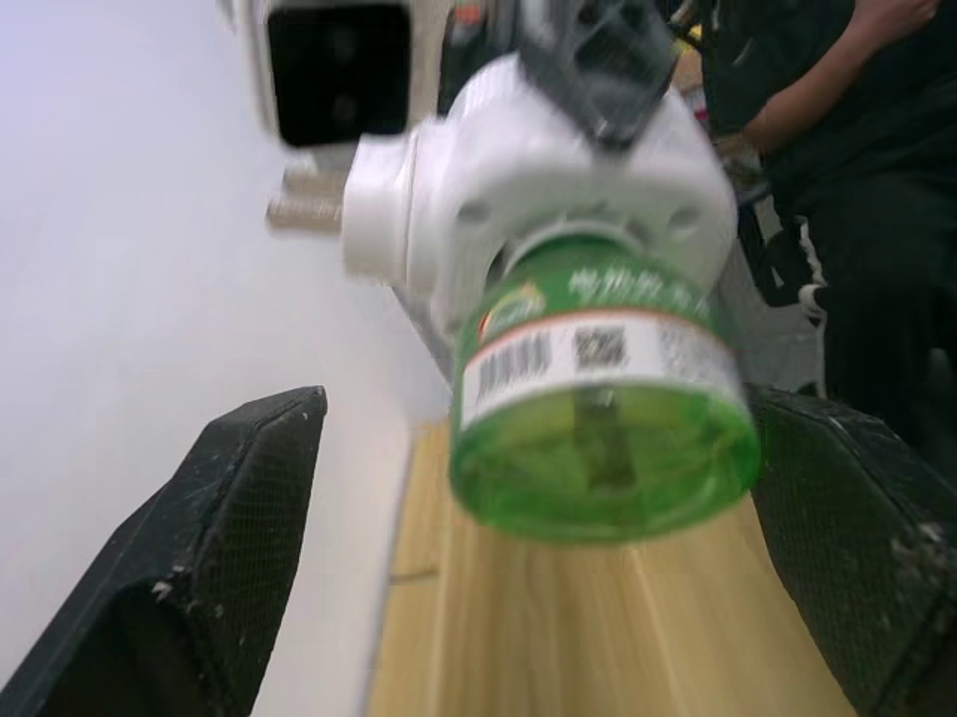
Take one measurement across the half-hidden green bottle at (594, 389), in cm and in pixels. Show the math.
True span ≈ 3.9 cm
Edge pixels: (455, 389), (740, 389)
Span in the image = 740 - 455 = 285 px
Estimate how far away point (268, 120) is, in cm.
16.2
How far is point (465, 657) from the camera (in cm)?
36.4
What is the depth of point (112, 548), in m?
0.061
